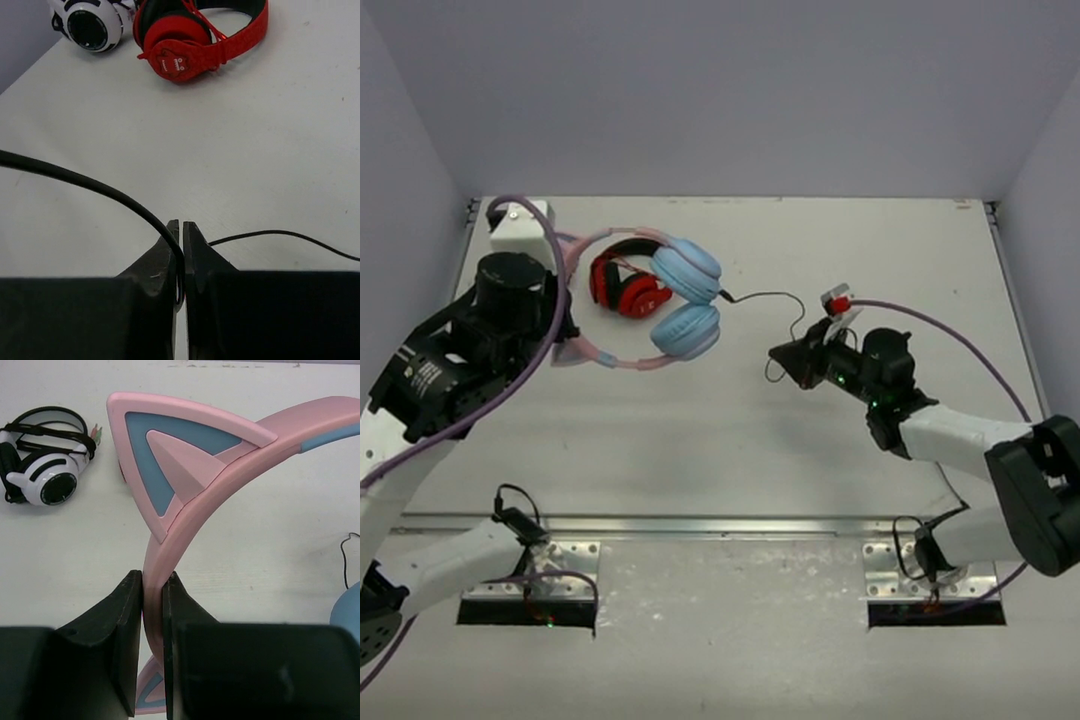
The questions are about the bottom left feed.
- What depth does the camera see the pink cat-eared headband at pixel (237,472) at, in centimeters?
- 10.1 cm
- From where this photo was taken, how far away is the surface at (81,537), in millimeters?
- 497 mm
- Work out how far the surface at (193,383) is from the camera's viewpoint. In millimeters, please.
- 611 mm
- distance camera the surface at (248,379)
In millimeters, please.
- 627 mm
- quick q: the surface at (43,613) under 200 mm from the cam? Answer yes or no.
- No
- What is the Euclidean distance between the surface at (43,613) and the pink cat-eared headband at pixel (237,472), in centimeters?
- 45.1 cm
